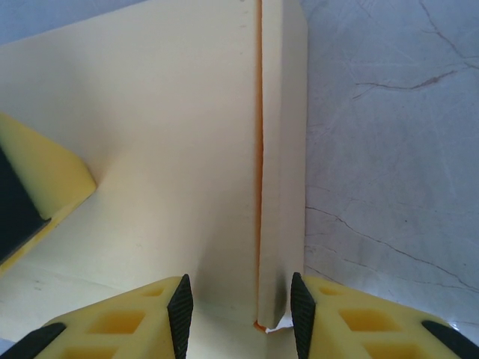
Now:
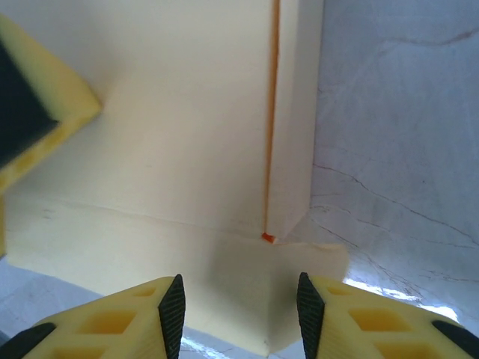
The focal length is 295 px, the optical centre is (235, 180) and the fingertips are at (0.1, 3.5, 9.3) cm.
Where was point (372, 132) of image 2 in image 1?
[353, 172]
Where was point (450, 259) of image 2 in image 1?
[439, 300]
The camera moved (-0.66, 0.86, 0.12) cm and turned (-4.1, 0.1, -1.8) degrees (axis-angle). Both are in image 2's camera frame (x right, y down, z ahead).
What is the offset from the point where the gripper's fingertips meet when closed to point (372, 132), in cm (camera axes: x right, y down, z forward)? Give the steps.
In image 1: (353, 172)
Lens distortion: small
With the camera's turn undone = (353, 172) rotated by (4.1, -0.1, 1.8) degrees = (353, 155)
Parallax in y = 155 − 132 = 23 px
Pixels from centre = 155 − 180 = -25 px
Depth = (focal length × move down − pixels from centre × move ahead) / parallax = (295 × 0.86 − (-25) × 0.12) / 23 = (253.7 − (-3)) / 23 = 256.7 / 23 = 11.2 cm
Right of the camera = (x − centre x) × depth / focal length = (372 − 235) × 11.2 / 295 = 5.2 cm
Down from the camera = (y − centre y) × depth / focal length = (132 − 180) × 11.2 / 295 = -1.8 cm
Offset = (right, down, depth) − fingertips = (5.2, -1.8, 11.2) − (0.1, 3.5, 9.3) = (5.1, -5.3, 1.9) cm
Between the fingers? no
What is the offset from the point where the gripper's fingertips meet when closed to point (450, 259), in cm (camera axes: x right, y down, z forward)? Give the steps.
In image 1: (439, 300)
Lens distortion: small
With the camera's turn undone = (439, 300) rotated by (4.1, -0.1, 1.8) degrees = (429, 282)
Parallax in y = 282 − 259 = 23 px
Pixels from centre = 282 − 180 = 102 px
Depth = (focal length × move down − pixels from centre × move ahead) / parallax = (295 × 0.86 − 102 × 0.12) / 23 = (253.7 − 12.24) / 23 = 241.46 / 23 = 10.5 cm
Right of the camera ≈ 7.8 cm
Down from the camera ≈ 2.9 cm
Offset = (right, down, depth) − fingertips = (7.8, 2.9, 10.5) − (0.1, 3.5, 9.3) = (7.7, -0.6, 1.2) cm
Between the fingers? no
